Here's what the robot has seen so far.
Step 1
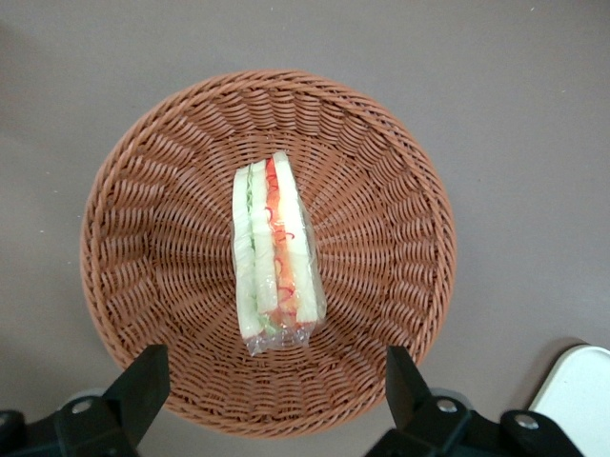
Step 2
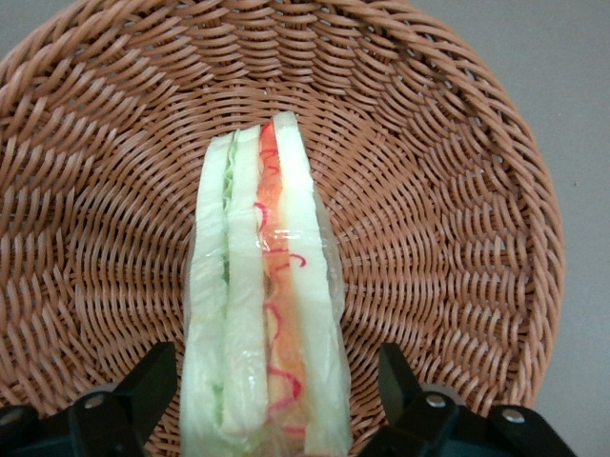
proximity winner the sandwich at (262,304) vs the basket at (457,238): The sandwich
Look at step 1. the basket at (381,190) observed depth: 33cm
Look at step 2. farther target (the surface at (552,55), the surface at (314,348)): The surface at (552,55)
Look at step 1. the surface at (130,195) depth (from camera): 29cm
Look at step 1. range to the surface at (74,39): 31cm
